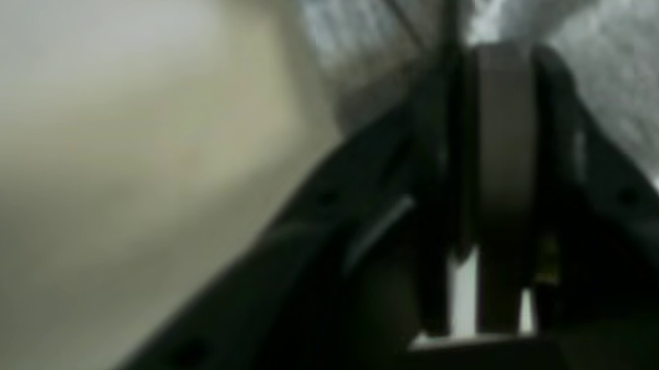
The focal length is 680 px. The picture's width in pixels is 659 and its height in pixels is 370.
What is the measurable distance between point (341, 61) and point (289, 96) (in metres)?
0.02

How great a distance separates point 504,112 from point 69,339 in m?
0.14

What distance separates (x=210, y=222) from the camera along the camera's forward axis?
0.516 feet

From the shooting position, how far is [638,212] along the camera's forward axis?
76mm

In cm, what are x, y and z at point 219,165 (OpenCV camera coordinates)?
(-2.2, -0.4, 15.1)

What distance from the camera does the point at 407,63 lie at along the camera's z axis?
0.12 meters

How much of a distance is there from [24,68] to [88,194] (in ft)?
0.10

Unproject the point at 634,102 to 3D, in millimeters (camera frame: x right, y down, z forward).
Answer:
(51, -14, 105)

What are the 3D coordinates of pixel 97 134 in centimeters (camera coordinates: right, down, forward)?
(-4.8, -1.2, 16.1)

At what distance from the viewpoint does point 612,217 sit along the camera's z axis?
7.5 centimetres

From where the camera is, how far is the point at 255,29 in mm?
135

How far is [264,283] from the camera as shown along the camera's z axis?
0.243ft

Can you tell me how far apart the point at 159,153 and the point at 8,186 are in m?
0.04

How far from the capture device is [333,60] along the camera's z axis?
0.409 feet

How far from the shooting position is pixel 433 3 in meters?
0.11

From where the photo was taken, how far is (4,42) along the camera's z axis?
162 mm
